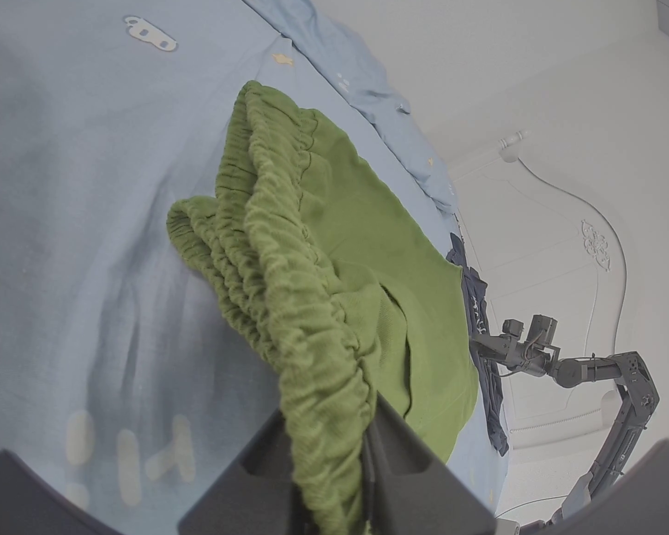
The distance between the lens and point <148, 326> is 7.5 cm.
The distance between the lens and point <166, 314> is 8.3 cm.
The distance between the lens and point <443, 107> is 137.4 cm.
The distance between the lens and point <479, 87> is 122.0 cm.
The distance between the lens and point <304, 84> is 27.5 cm.
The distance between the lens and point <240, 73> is 17.0 cm.
